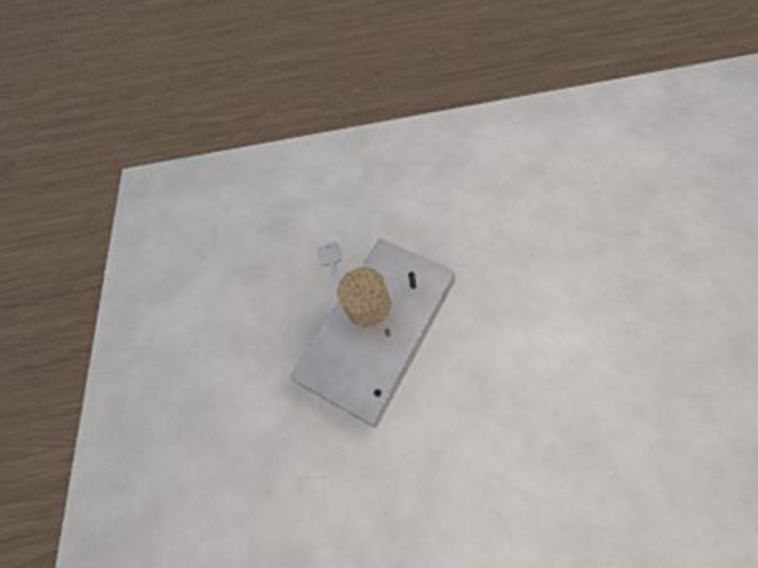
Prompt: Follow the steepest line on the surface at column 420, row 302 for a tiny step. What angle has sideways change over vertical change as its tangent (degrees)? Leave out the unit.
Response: 90

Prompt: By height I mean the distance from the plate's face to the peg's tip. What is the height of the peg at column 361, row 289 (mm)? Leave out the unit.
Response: 39

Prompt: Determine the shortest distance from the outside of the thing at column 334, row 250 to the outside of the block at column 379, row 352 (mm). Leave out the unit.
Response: 25

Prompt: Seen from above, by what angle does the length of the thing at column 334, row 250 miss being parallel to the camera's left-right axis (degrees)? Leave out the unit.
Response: 76

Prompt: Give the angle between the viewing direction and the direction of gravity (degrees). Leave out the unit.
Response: 26

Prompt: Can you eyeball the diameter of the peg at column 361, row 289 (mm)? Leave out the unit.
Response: 45

